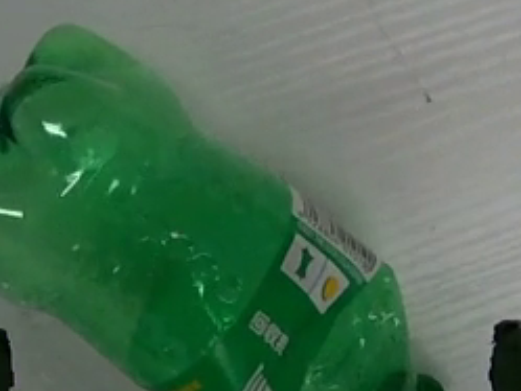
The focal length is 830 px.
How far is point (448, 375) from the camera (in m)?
0.253
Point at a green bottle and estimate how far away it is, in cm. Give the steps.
Location: (218, 287)
Opposite edges: (144, 386), (298, 196)
Span in pixels = sqrt((298 - 144)**2 + (386 - 196)**2) = 245 px
True span ~ 5.8 cm
Distance from the camera = focal length * true span / span in pixels = 830 * 5.8 / 245 = 19.6 cm
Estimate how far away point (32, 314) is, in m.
0.244
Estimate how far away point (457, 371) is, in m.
0.253
